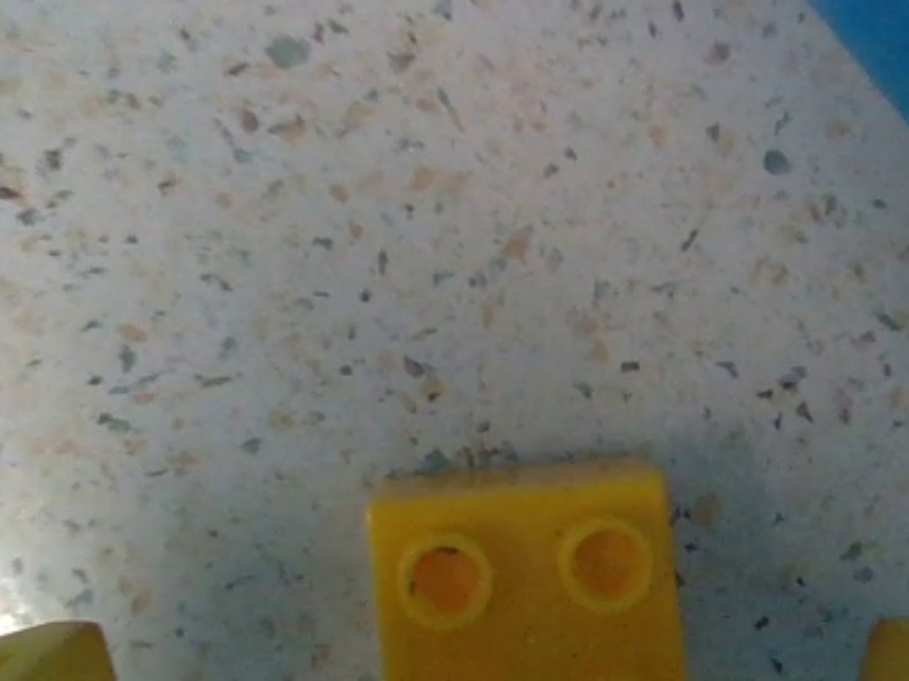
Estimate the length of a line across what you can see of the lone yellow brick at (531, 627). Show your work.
Actual span ~ 3.1 cm
Edges: (378, 644), (681, 612)
Span in the image = sqrt((681 - 378)**2 + (644 - 612)**2) = 305 px
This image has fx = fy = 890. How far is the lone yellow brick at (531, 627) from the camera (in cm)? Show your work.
Depth = focal length * actual span / span in the image = 890 * 3.1 / 305 = 9.0 cm
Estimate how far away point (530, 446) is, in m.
0.11
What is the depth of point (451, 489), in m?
0.10
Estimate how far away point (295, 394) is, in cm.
11.0
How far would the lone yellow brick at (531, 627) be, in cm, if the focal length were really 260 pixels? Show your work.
Depth = focal length * actual span / span in the image = 260 * 3.1 / 305 = 2.6 cm
